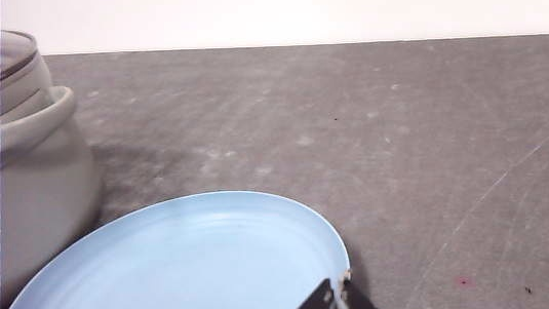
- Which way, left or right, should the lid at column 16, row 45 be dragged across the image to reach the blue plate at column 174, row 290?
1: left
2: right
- 2
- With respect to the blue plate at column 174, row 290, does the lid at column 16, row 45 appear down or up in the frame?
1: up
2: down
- 1
